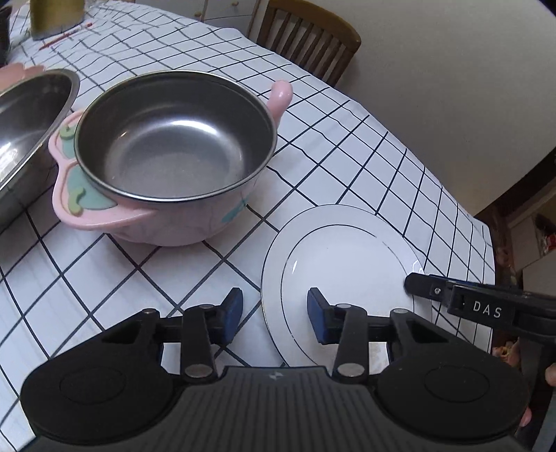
In camera coordinates, point column 449, row 96 has a depth of 66.5 centimetres.
The camera sees point column 143, row 211 at a depth of 10.6 centimetres.
Weighing point column 240, row 223 against point column 358, row 174 for camera distance, the nearer is point column 240, row 223.
Of point column 215, row 328 and point column 360, row 304, the one sitting further away is point column 360, row 304.
Seen from the camera, point column 346, row 287 lies at a depth of 18.5 centimetres.
